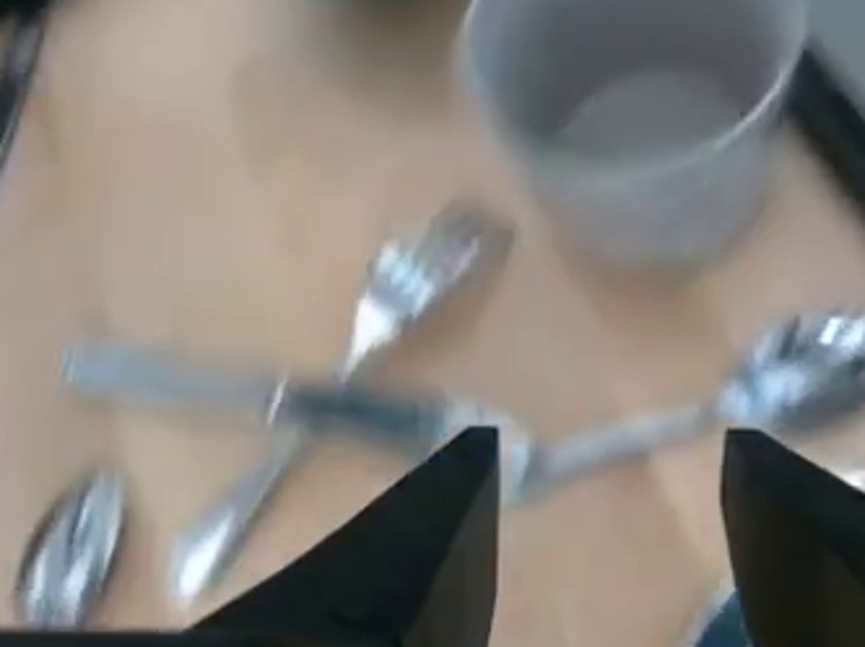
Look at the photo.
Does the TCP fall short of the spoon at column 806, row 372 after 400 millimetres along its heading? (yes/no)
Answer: no
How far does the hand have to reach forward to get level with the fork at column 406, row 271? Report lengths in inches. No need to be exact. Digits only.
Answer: 8
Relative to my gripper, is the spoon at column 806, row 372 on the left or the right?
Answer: right
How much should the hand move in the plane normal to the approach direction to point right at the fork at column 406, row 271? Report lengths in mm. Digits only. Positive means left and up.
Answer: (61, -43)
